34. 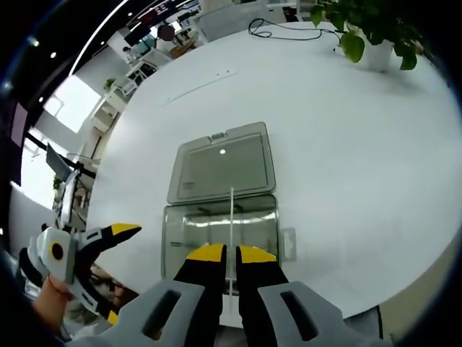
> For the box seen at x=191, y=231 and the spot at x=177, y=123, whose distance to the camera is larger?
spot at x=177, y=123
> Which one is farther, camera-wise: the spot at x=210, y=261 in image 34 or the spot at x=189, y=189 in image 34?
spot at x=189, y=189 in image 34
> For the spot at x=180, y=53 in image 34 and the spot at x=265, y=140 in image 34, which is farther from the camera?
spot at x=180, y=53 in image 34
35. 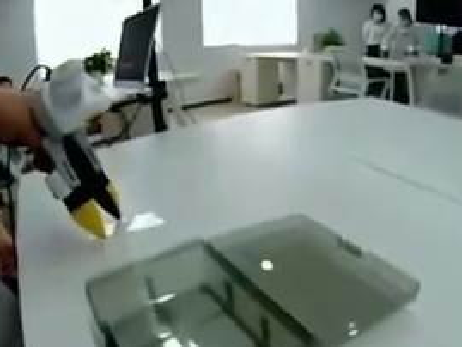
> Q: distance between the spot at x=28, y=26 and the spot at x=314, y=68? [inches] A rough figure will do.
145
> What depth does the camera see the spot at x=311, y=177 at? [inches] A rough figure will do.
22
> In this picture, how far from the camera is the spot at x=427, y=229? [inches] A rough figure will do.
16
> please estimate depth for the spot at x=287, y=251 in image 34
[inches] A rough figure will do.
5
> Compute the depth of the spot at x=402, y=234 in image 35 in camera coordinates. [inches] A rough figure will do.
15
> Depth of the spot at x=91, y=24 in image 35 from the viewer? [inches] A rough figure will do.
171
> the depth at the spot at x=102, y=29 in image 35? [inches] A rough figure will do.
173
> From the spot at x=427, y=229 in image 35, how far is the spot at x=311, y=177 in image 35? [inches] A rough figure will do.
8
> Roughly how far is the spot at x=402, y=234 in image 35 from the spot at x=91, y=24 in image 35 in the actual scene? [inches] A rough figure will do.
194
